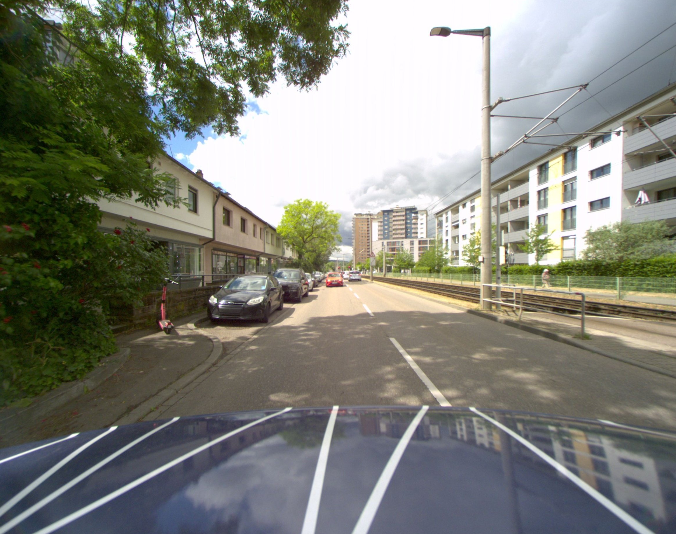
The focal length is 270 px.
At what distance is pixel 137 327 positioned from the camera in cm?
637

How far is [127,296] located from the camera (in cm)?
395

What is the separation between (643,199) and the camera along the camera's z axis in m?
19.8

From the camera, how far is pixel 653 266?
15.4 meters

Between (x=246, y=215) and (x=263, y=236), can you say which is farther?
(x=263, y=236)

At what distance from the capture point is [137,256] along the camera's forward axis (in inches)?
152

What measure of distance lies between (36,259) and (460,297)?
61.5 ft

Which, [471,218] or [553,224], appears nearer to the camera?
[553,224]

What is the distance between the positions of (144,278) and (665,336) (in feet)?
35.2

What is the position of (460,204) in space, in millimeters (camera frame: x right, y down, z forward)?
(21935, -11133, 48302)

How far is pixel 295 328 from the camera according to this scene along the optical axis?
7.99 metres

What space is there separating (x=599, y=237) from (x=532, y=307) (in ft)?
40.9

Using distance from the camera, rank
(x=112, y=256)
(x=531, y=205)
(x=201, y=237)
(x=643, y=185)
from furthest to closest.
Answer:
(x=531, y=205) → (x=643, y=185) → (x=201, y=237) → (x=112, y=256)

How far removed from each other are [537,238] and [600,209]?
16.0 ft

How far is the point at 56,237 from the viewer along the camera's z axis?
276 cm

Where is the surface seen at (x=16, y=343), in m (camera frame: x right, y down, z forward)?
(-3.80, 0.91, 3.08)

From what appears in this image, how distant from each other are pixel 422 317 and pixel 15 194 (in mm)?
9290

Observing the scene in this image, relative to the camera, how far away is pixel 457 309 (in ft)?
34.0

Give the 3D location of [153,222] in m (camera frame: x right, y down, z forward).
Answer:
(-7.79, -1.86, 11.14)

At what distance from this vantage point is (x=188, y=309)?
28.1ft

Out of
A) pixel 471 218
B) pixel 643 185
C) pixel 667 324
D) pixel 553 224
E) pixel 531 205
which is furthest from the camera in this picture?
pixel 471 218

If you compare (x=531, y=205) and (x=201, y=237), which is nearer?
(x=201, y=237)

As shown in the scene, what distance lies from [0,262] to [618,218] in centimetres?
3162
